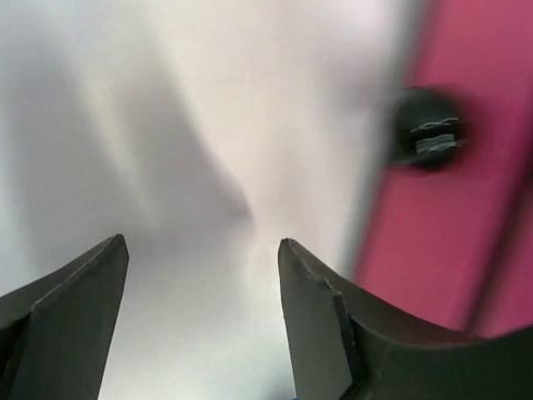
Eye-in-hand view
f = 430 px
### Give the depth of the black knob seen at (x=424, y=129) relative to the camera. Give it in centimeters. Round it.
14 cm from the camera.

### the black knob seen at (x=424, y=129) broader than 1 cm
yes

